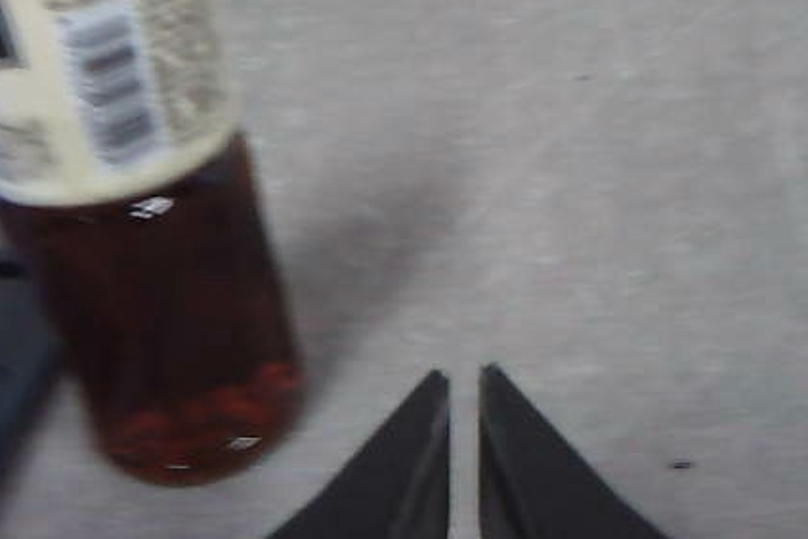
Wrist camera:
distance from camera to the dark bottle @ (92, 96)? (Unit: cm) 18.7 centimeters
Estimate the left/right move needed to align the gripper with the dark bottle @ (92, 96). (Unit: cm) Left: 8.0 centimeters
